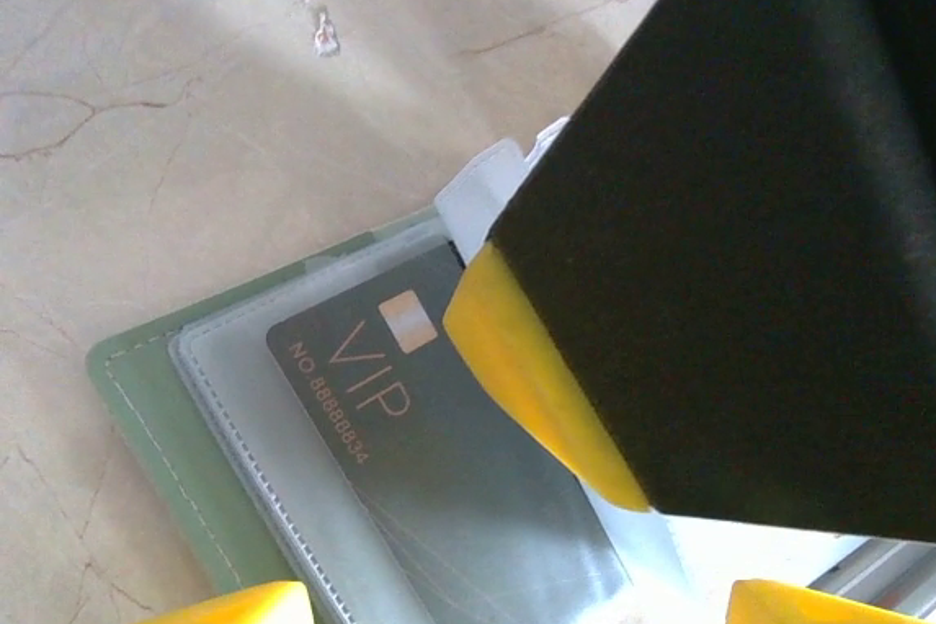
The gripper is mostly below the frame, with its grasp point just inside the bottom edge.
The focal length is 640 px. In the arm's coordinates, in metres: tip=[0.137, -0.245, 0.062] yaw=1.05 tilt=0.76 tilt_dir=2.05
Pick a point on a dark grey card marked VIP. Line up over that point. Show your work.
Dark grey card marked VIP: at (440, 502)
Spot straight below the gripper: (427, 580)
Error right in the image ~ 0.002 m
Error up in the image ~ 0.015 m
Image right, in the arm's axes = (cos(yaw), sin(yaw)) = (cos(1.05), sin(1.05)) = (0.498, 0.867)
Image up, in the arm's axes = (-sin(yaw), cos(yaw)) = (-0.867, 0.498)
Move = error right * image right + error up * image up = 0.002 * (0.498, 0.867) + 0.015 * (-0.867, 0.498) = (-0.012, 0.009) m
Target = tip + move = (0.137, -0.245) + (-0.012, 0.009) = (0.125, -0.236) m
Distance to move = sqrt((-0.012)**2 + 0.009**2) = 0.015 m
Already lined up (within 0.02 m)? 0.015 < 0.02, so yes
